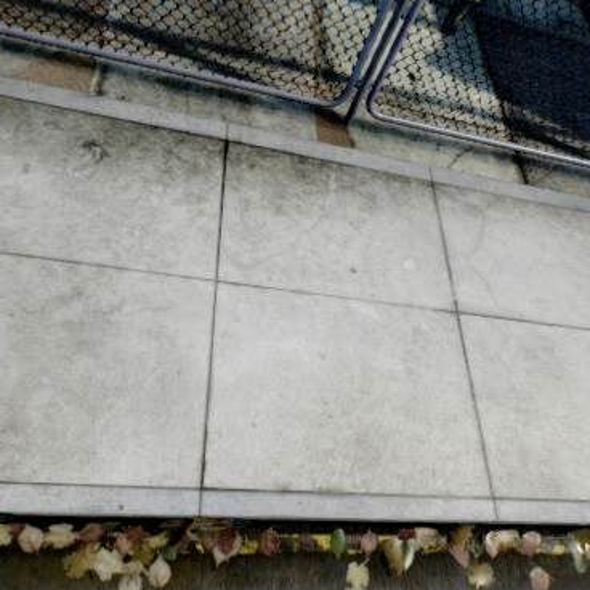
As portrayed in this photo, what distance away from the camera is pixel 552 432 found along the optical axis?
12.0ft

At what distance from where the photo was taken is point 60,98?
12.7ft

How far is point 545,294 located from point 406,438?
1.95 metres

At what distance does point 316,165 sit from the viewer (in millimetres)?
4296

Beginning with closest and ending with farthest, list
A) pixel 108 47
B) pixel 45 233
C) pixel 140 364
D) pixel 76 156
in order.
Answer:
pixel 140 364, pixel 45 233, pixel 76 156, pixel 108 47

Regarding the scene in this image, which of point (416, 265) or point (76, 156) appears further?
point (416, 265)

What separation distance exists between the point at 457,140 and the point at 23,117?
3784mm

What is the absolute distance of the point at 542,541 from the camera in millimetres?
3458

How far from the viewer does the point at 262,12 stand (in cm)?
512

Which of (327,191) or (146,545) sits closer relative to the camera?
(146,545)

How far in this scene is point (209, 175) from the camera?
3925 millimetres

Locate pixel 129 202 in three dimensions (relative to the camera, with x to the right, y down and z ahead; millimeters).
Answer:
(-1162, -649, 3604)

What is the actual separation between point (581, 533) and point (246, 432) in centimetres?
243

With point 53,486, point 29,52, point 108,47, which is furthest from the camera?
point 108,47

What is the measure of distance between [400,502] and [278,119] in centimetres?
318

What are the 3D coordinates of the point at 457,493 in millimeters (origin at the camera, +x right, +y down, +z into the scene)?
(1031, 1250, 3240)

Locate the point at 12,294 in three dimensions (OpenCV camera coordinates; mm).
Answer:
(-1687, -7, 3064)

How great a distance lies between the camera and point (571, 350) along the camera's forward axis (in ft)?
13.4

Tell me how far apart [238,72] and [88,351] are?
2.88 m

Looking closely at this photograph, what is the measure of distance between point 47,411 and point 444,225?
3308 millimetres

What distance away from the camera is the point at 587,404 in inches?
152

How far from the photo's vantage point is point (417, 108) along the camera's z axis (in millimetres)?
5070

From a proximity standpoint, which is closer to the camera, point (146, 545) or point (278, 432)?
point (146, 545)
